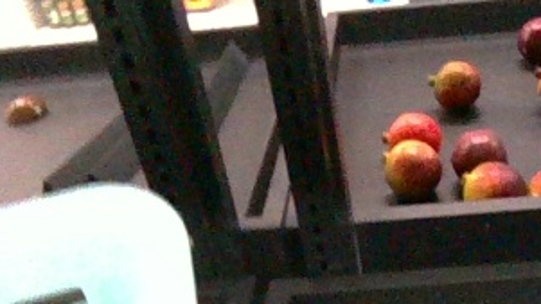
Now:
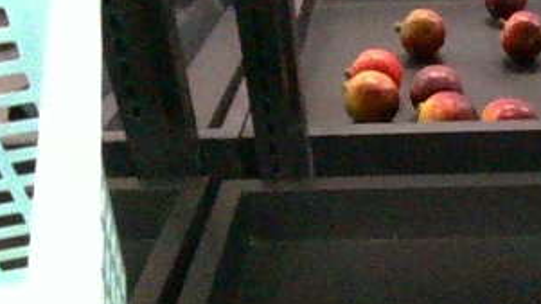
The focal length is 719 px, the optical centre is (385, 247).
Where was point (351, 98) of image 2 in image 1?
[392, 170]
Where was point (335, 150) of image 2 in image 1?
[383, 238]
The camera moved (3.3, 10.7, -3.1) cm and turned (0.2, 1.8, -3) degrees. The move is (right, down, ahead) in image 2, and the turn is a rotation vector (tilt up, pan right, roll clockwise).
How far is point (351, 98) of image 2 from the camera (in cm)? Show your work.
Match in image 1: (392, 170)
Lens distortion: small
Without the rotation = (392, 170) rotated by (-0.2, -1.8, 3) degrees = (373, 172)
Disparity in y = 172 − 98 = 74 px
Pixels from centre = 172 − 247 = -75 px
Depth = (focal length × move down − pixels from centre × move ahead) ÷ disparity = (719 × 10.7 − (-75) × (-3.1)) ÷ 74 = (7693.3 − 232.5) ÷ 74 = 7460.8 ÷ 74 = 100.8 cm
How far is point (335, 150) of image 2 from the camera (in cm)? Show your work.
Match in image 1: (383, 238)
Lens distortion: small
Without the rotation = (383, 238) rotated by (-0.2, -1.8, 3) degrees = (361, 240)
Disparity in y = 240 − 150 = 90 px
Pixels from centre = 240 − 247 = -7 px
Depth = (focal length × move down − pixels from centre × move ahead) ÷ disparity = (719 × 10.7 − (-7) × (-3.1)) ÷ 90 = (7693.3 − 21.7) ÷ 90 = 7671.6 ÷ 90 = 85.2 cm
